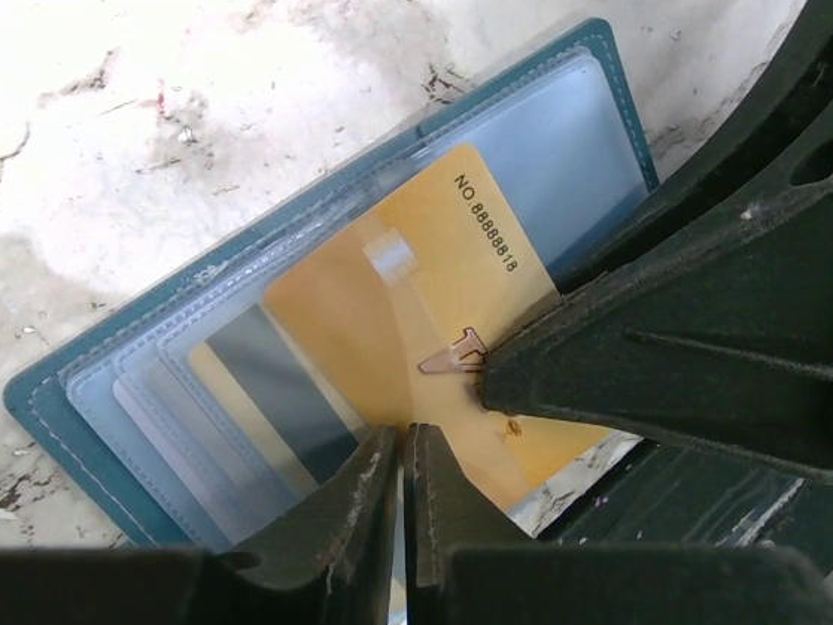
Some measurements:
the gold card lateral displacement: 0.005 m to the right
